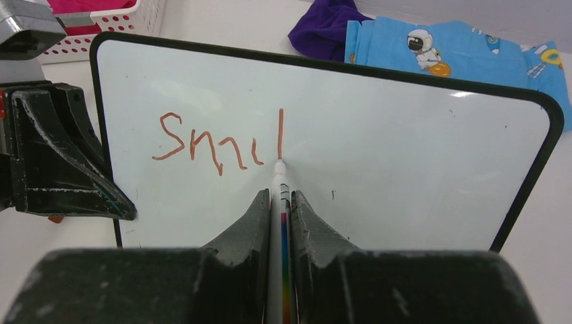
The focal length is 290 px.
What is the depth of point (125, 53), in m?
0.198
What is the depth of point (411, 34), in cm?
40.9
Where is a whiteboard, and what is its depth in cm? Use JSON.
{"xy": [415, 150], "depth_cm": 15.7}
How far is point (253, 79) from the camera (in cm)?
17.7
